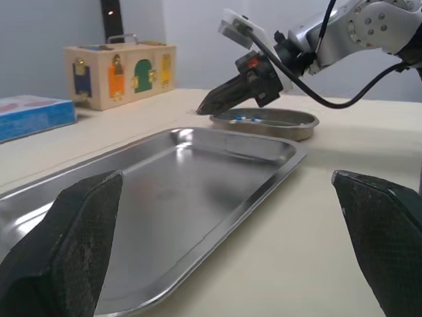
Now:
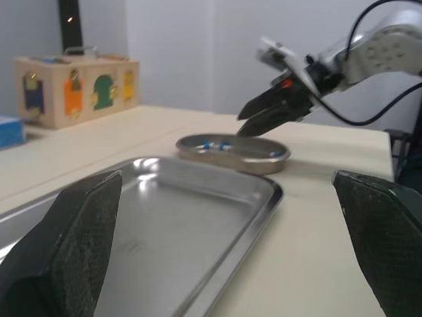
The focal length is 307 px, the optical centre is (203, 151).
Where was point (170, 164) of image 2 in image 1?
[203, 134]
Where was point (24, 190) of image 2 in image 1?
[78, 156]
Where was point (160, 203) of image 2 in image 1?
[194, 165]
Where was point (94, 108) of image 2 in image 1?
[135, 91]
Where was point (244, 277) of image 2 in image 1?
[264, 218]
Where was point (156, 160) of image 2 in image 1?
[191, 130]
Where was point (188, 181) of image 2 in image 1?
[219, 148]
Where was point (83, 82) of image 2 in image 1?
[124, 66]
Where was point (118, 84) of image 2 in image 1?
[157, 68]
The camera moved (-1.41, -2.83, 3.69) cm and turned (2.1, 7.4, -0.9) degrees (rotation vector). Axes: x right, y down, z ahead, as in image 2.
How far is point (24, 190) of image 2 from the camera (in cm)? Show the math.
In image 1: (78, 156)
Lens distortion: small
With the camera's turn undone = (78, 156) rotated by (-2.1, -7.4, 0.9) degrees = (29, 166)
Shift in y = 166 − 190 = -24 px
Pixels from centre = 166 − 151 = 15 px
Depth = (focal length × move down − pixels from centre × move ahead) / shift = (307 × (-2.83) − 15 × 3.69) / (-24) = (-868.81 − 55.35) / (-24) = -924.16 / (-24) = 38.5 cm
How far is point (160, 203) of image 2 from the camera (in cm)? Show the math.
In image 1: (194, 165)
Lens distortion: small
With the camera's turn undone = (194, 165) rotated by (-2.1, -7.4, 0.9) degrees = (154, 176)
Shift in y = 176 − 203 = -27 px
Pixels from centre = 176 − 151 = 25 px
Depth = (focal length × move down − pixels from centre × move ahead) / shift = (307 × (-2.83) − 25 × 3.69) / (-27) = (-868.81 − 92.25) / (-27) = -961.06 / (-27) = 35.6 cm
